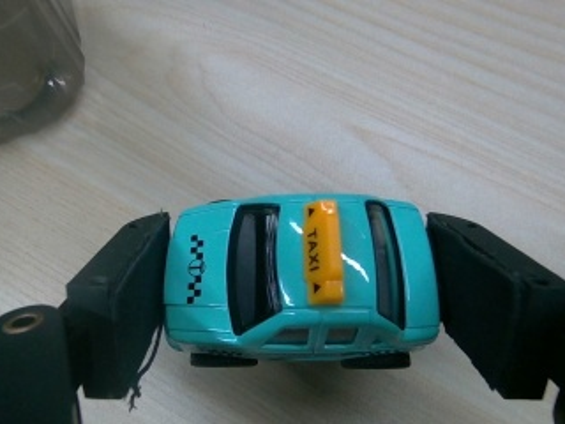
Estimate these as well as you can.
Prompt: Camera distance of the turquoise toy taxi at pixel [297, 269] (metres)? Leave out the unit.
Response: 0.069

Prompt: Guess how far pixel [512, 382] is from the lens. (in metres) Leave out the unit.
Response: 0.068

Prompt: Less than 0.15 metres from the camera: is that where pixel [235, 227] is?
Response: yes

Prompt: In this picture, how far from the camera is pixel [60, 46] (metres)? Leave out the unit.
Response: 0.148

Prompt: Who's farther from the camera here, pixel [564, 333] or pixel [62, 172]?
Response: pixel [62, 172]

